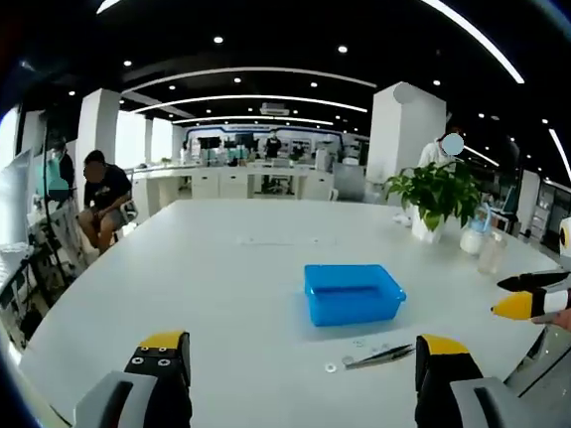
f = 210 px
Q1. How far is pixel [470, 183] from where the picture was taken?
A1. Roughly 54 centimeters from the viewpoint.

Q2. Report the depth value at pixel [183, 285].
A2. Looks like 39 centimeters.

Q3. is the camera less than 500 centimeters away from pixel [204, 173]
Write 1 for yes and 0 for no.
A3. 1

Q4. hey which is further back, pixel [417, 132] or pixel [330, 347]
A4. I'd go with pixel [417, 132].

